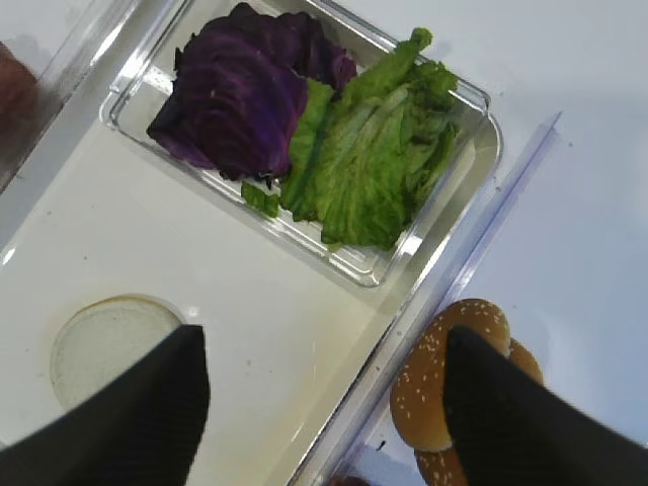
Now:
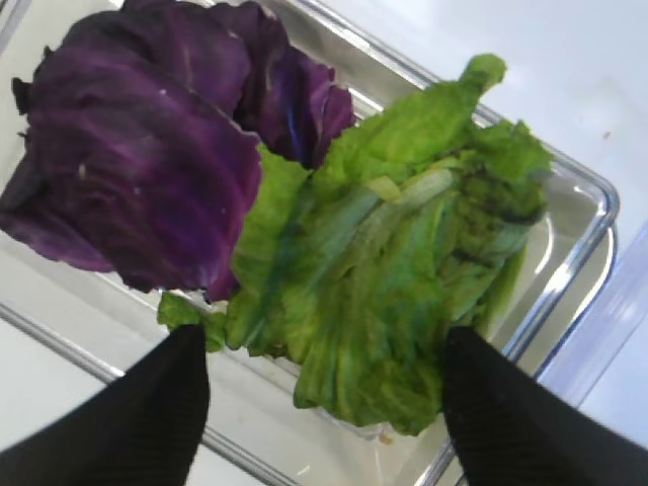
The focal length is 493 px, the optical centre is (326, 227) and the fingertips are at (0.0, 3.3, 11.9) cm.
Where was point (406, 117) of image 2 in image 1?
[384, 64]
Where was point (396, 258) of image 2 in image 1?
[380, 141]
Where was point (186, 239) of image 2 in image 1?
[265, 136]
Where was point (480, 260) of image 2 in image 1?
[424, 141]
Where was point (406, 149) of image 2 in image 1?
[384, 79]
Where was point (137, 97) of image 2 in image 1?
[245, 55]
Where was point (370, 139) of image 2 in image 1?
[365, 78]
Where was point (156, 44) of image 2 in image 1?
[252, 32]
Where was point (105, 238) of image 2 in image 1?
[216, 142]
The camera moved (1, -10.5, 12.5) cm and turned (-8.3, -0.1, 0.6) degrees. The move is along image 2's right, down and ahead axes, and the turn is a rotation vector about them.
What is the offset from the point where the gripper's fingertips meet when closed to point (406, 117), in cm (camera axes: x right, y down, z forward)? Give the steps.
In image 1: (384, 64)
Lens distortion: small
Corrected for the turn = (384, 64) rotated by (8.3, 0.1, -0.6) degrees = (386, -21)
Parallax in y = -21 - 117 = -138 px
Pixels from centre = -21 - 227 = -248 px
Depth = (focal length * move down - pixels from centre * move ahead) / parallax = (493 * (-10.5) - (-248) * 12.5) / (-138) = (-5176.5 - (-3100)) / (-138) = -2076.5 / (-138) = 15.0 cm
Right of the camera = (x - centre x) * depth / focal length = (406 - 326) * 15.0 / 493 = 2.4 cm
Down from the camera = (y - centre y) * depth / focal length = (117 - 227) * 15.0 / 493 = -3.3 cm
From the fingertips = (right, down, depth) - fingertips = (2.4, -3.3, 15.0) - (0.0, 3.3, 11.9) = (2.4, -6.6, 3.1) cm
Would the fingertips close on that exact spot? no
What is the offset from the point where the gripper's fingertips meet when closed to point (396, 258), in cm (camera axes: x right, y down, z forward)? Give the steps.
In image 1: (380, 141)
Lens distortion: small
Corrected for the turn = (380, 141) rotated by (8.3, 0.1, -0.6) degrees = (382, 64)
Parallax in y = 64 - 258 = -194 px
Pixels from centre = 64 - 227 = -163 px
Depth = (focal length * move down - pixels from centre * move ahead) / parallax = (493 * (-10.5) - (-163) * 12.5) / (-194) = (-5176.5 - (-2037.5)) / (-194) = -3139 / (-194) = 16.2 cm
Right of the camera = (x - centre x) * depth / focal length = (396 - 326) * 16.2 / 493 = 2.3 cm
Down from the camera = (y - centre y) * depth / focal length = (258 - 227) * 16.2 / 493 = 1.0 cm
From the fingertips = (right, down, depth) - fingertips = (2.3, 1.0, 16.2) - (0.0, 3.3, 11.9) = (2.3, -2.3, 4.3) cm
Would the fingertips close on that exact spot? no
